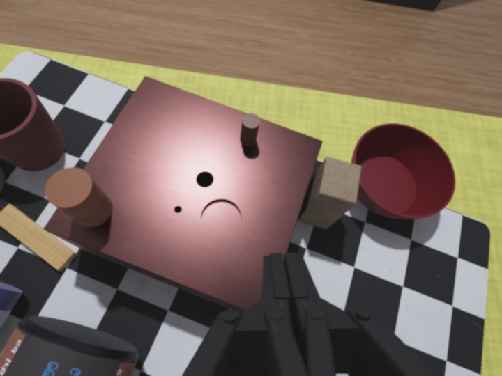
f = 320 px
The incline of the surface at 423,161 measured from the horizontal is 69 degrees.
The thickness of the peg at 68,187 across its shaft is 28 millimetres.
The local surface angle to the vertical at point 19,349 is 63 degrees.
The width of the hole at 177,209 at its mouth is 6 millimetres.
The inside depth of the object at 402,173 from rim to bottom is 40 millimetres.
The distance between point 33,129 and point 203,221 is 169 millimetres.
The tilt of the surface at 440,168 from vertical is 15 degrees.
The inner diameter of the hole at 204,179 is 15 millimetres.
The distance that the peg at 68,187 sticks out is 43 millimetres.
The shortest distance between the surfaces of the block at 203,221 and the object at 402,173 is 38 millimetres.
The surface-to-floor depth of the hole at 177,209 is 9 millimetres.
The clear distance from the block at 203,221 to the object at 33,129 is 63 millimetres.
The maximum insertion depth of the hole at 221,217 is 4 millimetres.
